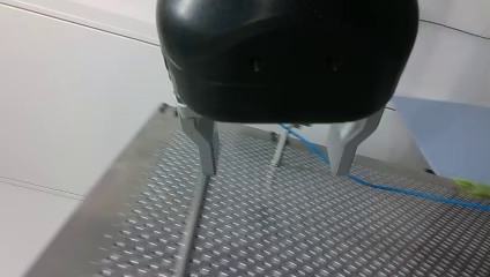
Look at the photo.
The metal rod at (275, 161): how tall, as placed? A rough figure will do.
6 cm
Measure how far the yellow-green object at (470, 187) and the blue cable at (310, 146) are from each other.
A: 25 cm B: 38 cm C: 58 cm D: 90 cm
B
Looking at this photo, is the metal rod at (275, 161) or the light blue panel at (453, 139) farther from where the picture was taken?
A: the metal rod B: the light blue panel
B
